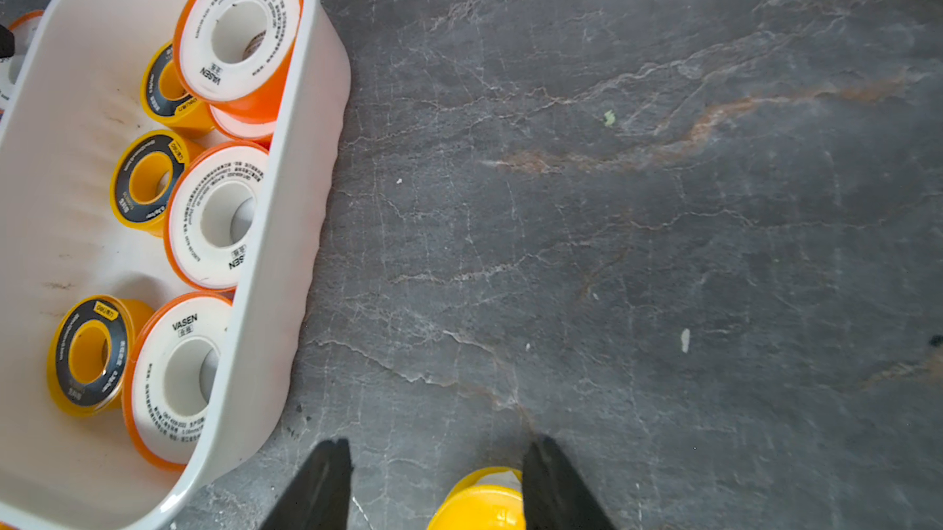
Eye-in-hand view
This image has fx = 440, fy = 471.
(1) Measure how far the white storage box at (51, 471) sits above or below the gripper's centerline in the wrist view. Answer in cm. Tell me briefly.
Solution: Approximately 9.8 cm down.
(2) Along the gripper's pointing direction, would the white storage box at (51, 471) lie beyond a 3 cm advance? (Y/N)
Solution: Y
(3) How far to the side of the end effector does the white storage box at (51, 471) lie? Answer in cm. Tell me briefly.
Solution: Roughly 17.2 cm to the left.
